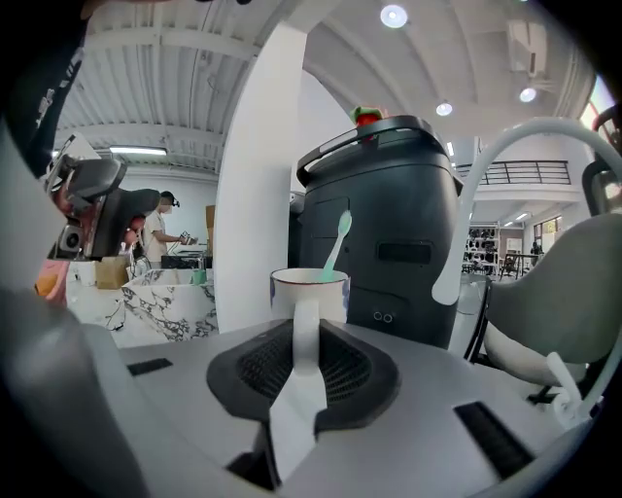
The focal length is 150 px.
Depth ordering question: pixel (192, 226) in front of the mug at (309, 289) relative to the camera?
no
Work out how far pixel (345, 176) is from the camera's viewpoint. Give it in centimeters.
41.0 centimeters
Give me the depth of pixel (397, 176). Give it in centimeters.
30.9 centimeters
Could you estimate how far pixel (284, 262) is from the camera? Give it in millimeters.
524 millimeters
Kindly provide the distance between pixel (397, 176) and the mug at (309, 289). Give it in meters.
0.355 meters
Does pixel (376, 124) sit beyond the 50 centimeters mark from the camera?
no
